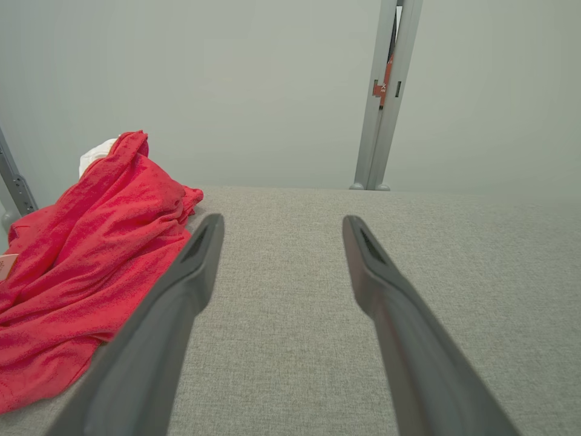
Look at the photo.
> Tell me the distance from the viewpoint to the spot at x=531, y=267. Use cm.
33 centimetres
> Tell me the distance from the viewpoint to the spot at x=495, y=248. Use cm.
36 centimetres
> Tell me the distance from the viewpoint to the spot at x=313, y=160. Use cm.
77 centimetres
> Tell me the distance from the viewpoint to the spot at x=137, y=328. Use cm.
6 centimetres
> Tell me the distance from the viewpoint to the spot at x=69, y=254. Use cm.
25 centimetres
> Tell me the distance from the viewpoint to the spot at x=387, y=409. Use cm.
21 centimetres
